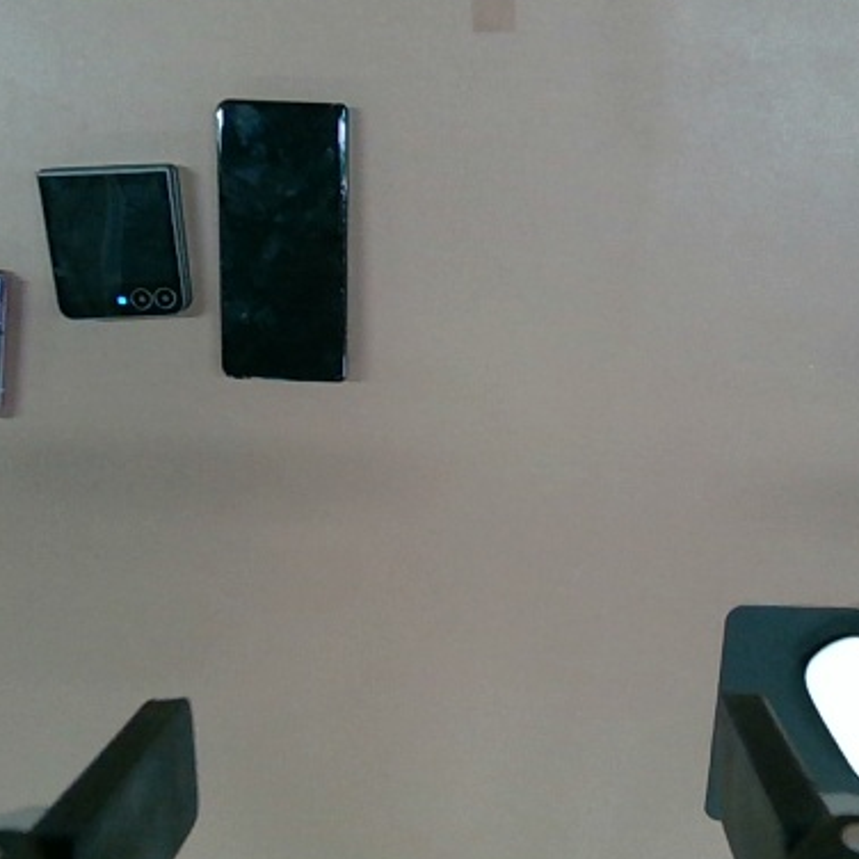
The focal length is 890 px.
Measure how far the phone seen at 115,220 sits above or below the gripper's centerline in the wrist view. Tell me briefly.
Estimate: 0.121 m up.
Tell me the sideways distance I'd have to cover to line up with the phone seen at 115,220. Tell me briefly.
Roughly 0.214 m to the left.
How far is the phone seen at 115,220 in front of your fingers, counting only the gripper's forward direction? Answer in a sentence.
The phone seen at 115,220 is 0.337 m ahead.
